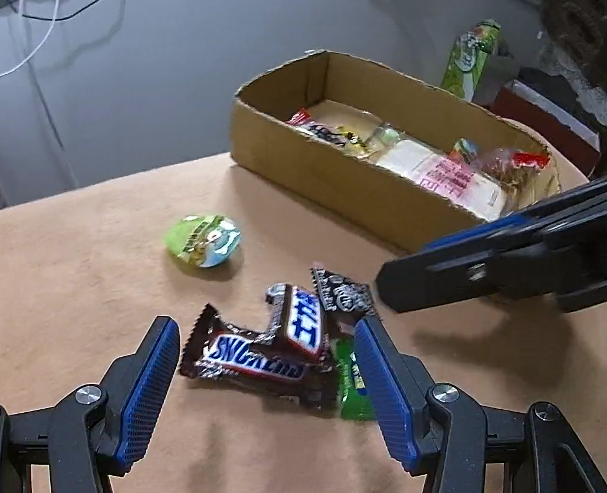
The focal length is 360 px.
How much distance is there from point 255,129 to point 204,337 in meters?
0.150

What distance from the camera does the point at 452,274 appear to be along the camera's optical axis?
110 mm

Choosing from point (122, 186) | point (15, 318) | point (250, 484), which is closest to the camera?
point (250, 484)

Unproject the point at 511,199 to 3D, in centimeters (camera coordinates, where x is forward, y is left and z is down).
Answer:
(24.6, -16.1, -3.4)

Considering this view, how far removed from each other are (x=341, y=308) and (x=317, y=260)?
0.178ft

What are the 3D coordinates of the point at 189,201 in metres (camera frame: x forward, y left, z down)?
(0.259, 0.084, -0.033)

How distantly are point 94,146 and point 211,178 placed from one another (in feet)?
1.582

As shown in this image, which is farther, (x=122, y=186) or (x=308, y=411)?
(x=122, y=186)

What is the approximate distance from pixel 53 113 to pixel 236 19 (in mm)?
379

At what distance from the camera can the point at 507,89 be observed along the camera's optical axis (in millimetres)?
718

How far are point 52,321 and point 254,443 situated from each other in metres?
0.138

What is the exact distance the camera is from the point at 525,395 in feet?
0.622

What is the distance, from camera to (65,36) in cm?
42.8

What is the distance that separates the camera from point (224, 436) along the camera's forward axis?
6.26 inches

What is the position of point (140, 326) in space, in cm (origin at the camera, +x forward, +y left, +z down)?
(18.9, 9.2, 4.7)

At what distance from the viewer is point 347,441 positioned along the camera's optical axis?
166 millimetres

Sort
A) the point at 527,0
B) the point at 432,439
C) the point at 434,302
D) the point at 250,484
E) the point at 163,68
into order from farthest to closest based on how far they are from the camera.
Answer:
the point at 527,0 → the point at 163,68 → the point at 250,484 → the point at 434,302 → the point at 432,439

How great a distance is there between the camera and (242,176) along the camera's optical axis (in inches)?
11.25

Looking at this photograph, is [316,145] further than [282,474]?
Yes

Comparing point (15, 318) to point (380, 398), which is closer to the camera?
point (380, 398)

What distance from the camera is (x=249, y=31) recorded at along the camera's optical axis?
58.1 cm

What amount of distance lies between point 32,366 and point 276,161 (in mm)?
216

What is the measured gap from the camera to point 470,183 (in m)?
0.249
